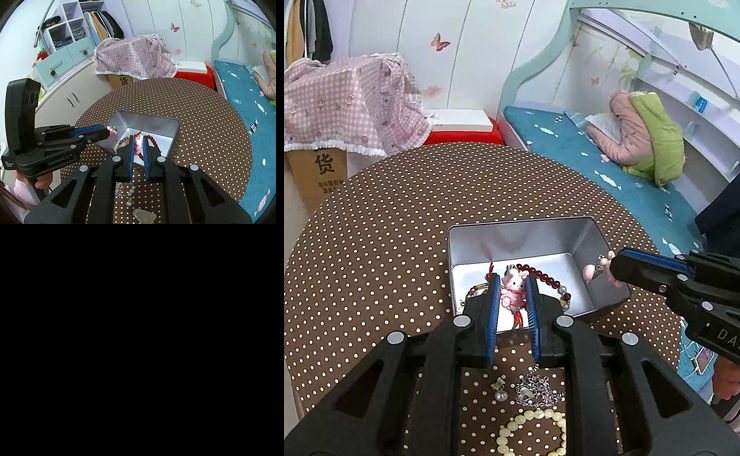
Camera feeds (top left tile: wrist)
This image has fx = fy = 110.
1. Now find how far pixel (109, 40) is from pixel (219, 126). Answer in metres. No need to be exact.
approx 1.36 metres
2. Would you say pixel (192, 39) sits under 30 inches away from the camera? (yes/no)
no
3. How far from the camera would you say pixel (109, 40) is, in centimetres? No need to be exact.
Depth: 105 centimetres.
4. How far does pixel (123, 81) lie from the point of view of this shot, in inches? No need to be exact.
The camera is 44 inches from pixel (123, 81).
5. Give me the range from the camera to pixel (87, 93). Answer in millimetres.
It's about 989 millimetres away.
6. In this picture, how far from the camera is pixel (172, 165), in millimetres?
Roughly 68 millimetres from the viewpoint.
